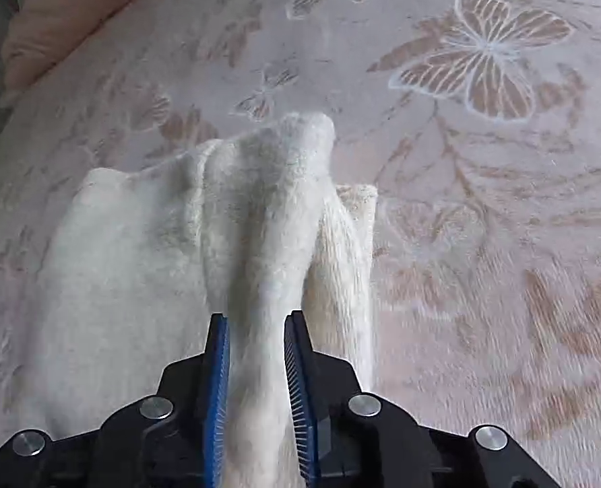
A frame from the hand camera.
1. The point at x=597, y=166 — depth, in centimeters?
~17.1 cm.
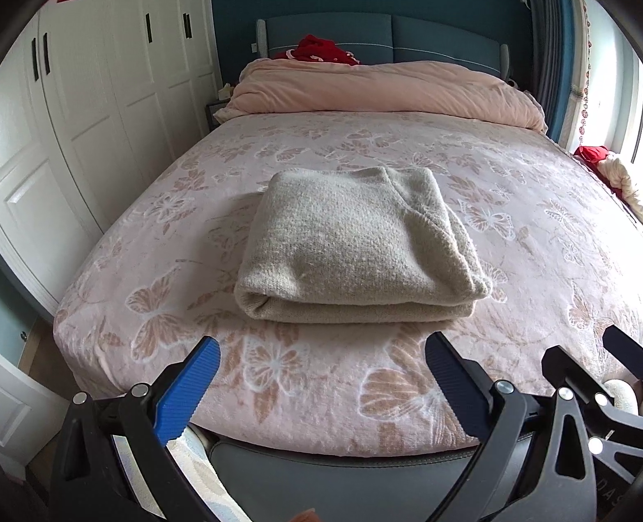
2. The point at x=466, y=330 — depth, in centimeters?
~24.2 cm.
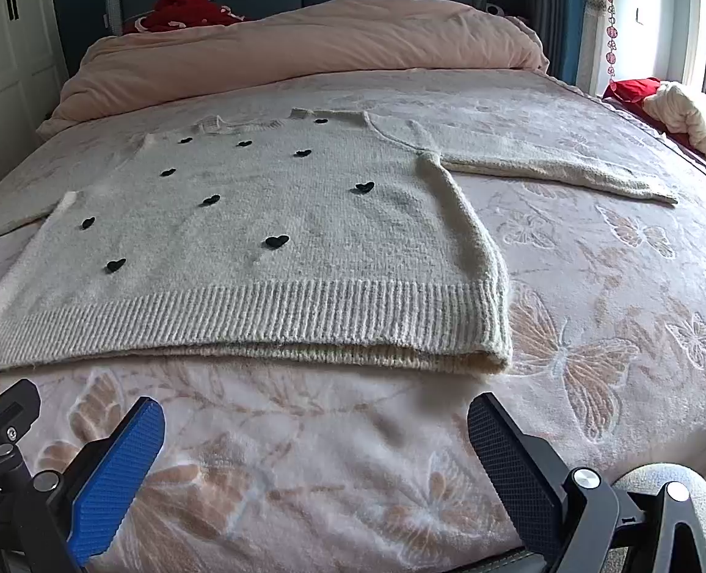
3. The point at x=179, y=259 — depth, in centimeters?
~33.1 cm.
